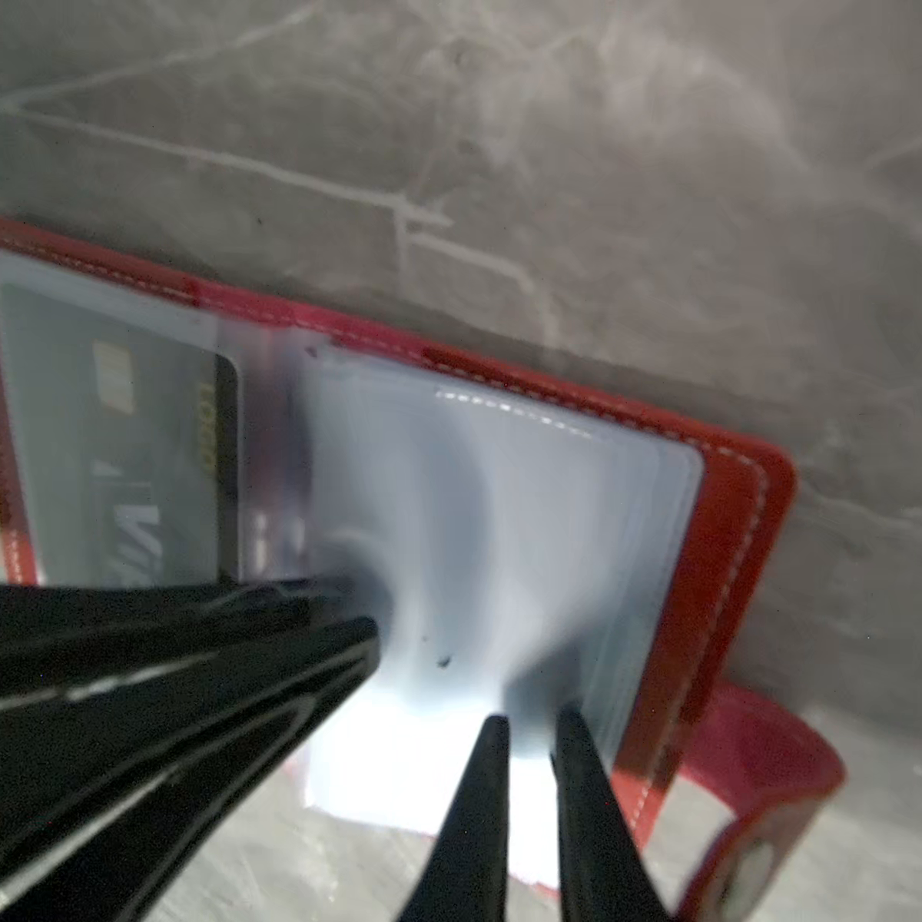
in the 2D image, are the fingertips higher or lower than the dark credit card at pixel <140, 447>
Lower
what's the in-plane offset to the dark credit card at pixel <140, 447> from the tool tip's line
7.8 cm left, then 4.1 cm up
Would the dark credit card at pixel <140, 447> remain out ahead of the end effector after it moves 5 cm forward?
No
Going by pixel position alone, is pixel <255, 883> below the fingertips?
Yes
